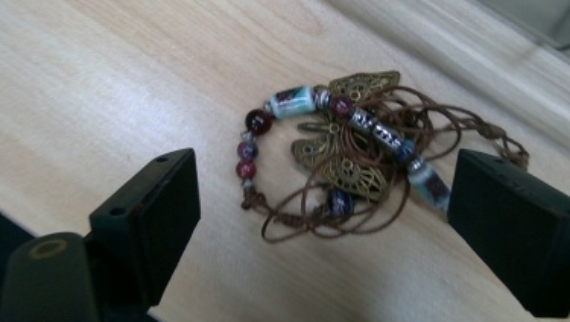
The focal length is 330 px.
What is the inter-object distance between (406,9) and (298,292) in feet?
0.379

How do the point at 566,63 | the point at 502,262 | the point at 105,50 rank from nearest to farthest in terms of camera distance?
the point at 502,262 < the point at 566,63 < the point at 105,50

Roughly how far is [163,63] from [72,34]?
1.58 inches

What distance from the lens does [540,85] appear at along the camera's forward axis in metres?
0.113

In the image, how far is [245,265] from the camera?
13.5 centimetres

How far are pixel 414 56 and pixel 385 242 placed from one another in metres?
0.071

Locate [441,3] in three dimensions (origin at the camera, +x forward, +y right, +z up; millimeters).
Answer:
(114, 56, 56)

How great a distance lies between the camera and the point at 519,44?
11.3 cm

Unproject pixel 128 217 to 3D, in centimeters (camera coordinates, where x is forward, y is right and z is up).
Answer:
(6.4, -3.0, -1.1)

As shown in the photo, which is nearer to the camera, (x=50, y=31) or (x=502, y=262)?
(x=502, y=262)

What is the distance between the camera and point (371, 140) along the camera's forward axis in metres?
0.117

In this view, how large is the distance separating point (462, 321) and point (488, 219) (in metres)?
0.072

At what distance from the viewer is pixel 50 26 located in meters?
0.135

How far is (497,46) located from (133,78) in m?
0.138

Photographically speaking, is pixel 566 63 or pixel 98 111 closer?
pixel 566 63

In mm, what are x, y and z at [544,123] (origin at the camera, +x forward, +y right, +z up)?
(115, 94, 13)

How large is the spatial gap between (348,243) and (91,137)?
0.113 m

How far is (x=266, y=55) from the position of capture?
0.124 meters

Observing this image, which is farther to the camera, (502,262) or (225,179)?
(225,179)

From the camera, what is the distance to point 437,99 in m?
0.118

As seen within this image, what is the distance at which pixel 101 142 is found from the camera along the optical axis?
5.42 inches

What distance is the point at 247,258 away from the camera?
0.135 m

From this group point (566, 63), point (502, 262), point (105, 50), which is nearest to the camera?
point (502, 262)
